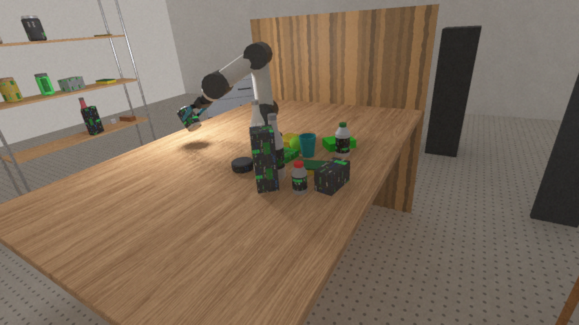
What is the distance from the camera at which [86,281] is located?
675 millimetres

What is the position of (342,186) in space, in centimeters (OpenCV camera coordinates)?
(17.3, 8.0, 97.6)

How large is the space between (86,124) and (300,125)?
1.432 metres

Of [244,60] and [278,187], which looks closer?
[278,187]

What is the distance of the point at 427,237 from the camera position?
1.752 m

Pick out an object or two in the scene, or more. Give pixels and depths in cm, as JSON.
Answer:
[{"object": "jar", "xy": [190, 120], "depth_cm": 136.2}, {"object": "can", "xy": [242, 165], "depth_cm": 109.8}, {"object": "cup", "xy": [307, 144], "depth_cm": 116.6}, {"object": "box", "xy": [331, 176], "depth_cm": 90.0}]

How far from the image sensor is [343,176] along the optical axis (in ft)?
3.170

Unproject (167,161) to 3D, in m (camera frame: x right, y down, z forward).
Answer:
(-0.518, -0.004, 1.261)

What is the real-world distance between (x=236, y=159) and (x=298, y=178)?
32.9 centimetres

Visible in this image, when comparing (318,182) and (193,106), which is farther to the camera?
(193,106)

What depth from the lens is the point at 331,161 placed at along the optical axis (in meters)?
0.986

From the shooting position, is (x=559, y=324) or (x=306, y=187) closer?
(x=306, y=187)

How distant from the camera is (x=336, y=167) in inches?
37.21

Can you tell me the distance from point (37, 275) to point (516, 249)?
2.673m

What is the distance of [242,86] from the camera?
8.796ft

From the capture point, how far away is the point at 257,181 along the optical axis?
0.954 m

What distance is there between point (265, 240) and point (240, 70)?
0.727 m

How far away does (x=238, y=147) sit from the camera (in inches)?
53.32
